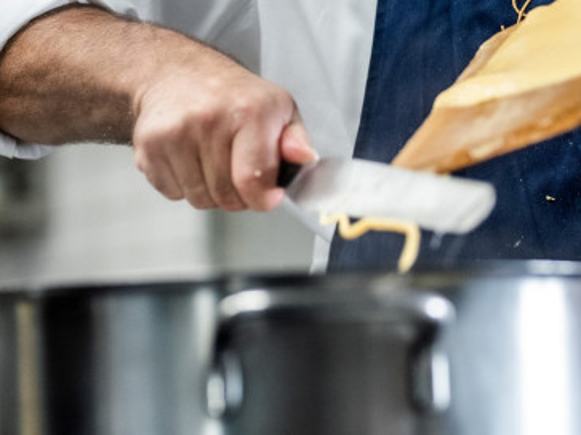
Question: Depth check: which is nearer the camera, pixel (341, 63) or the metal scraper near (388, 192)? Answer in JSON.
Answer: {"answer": "metal scraper near (388, 192)"}

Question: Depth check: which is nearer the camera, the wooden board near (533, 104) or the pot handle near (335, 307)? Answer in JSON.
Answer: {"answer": "pot handle"}

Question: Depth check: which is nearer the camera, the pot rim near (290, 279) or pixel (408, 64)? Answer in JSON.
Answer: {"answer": "pot rim near (290, 279)"}

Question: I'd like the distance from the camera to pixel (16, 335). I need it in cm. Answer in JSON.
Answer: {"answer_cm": 116.2}

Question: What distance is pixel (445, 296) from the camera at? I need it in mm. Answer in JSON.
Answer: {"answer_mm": 1111}

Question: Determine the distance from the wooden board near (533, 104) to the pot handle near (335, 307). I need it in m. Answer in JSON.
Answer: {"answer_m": 0.235}

